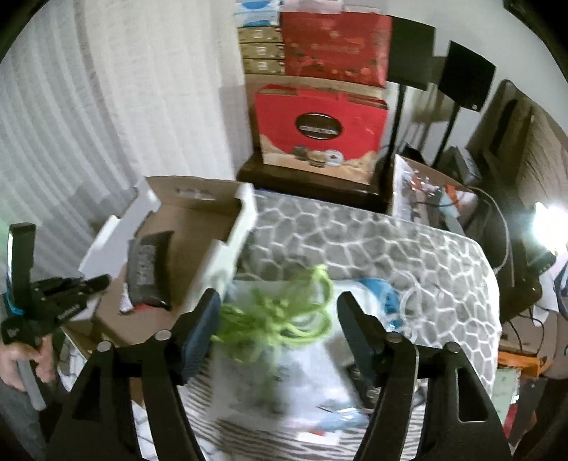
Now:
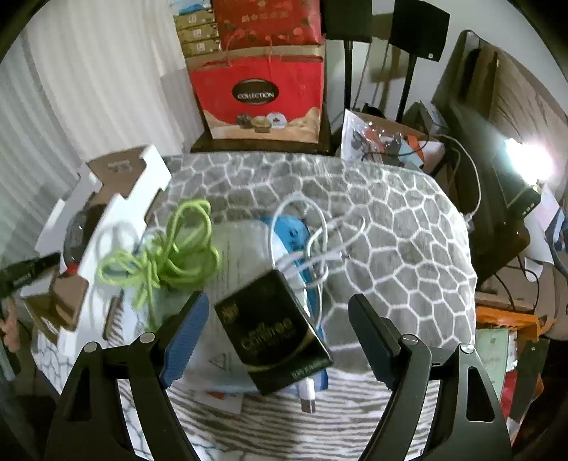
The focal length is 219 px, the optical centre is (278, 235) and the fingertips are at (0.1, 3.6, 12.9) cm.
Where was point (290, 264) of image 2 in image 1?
[387, 324]
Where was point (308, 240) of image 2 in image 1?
[399, 303]
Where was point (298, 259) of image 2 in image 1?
[392, 320]
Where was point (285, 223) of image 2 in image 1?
[381, 287]
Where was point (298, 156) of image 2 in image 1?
[382, 217]
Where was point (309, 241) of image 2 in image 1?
[400, 304]
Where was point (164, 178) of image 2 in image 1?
[252, 219]
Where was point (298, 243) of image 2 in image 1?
[391, 305]
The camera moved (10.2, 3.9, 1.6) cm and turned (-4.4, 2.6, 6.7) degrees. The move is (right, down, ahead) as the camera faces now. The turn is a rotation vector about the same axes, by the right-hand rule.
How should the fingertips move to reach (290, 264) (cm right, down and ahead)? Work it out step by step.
Match in image 1: (387, 324)
Lens distortion: too large to triangulate
Depth ≈ 18.7 cm
Right of the camera = (x − centre x) × depth / focal length = (290 − 278) × 18.7 / 219 = 1.0 cm
Down from the camera = (y − centre y) × depth / focal length = (264 − 235) × 18.7 / 219 = 2.5 cm
Offset = (right, down, depth) − fingertips = (1.0, 2.5, 18.7) − (0.1, 3.6, 12.9) = (0.9, -1.1, 5.8) cm
Between the fingers? no
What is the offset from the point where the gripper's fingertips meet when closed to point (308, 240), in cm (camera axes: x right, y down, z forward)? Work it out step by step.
Match in image 1: (399, 303)
Lens distortion: too large to triangulate
Depth ≈ 20.0 cm
Right of the camera = (x − centre x) × depth / focal length = (308 − 278) × 20.0 / 219 = 2.7 cm
Down from the camera = (y − centre y) × depth / focal length = (240 − 235) × 20.0 / 219 = 0.5 cm
Offset = (right, down, depth) − fingertips = (2.7, 0.5, 20.0) − (0.1, 3.6, 12.9) = (2.6, -3.1, 7.1) cm
Between the fingers? no
